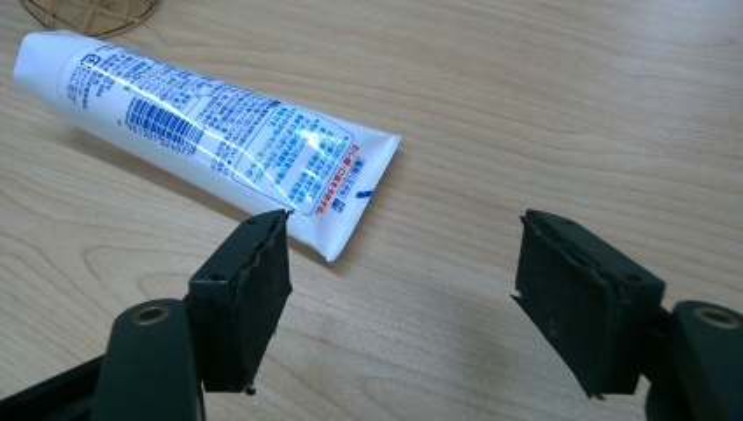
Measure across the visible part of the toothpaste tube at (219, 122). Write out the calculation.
Actual span ≈ 14.8 cm
Edges: (48, 32), (367, 200)
Span in pixels = √((367 - 48)² + (200 - 32)²) = 361 px
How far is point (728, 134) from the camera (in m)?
0.165
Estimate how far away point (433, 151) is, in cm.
16.6
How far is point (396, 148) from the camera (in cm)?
16.7
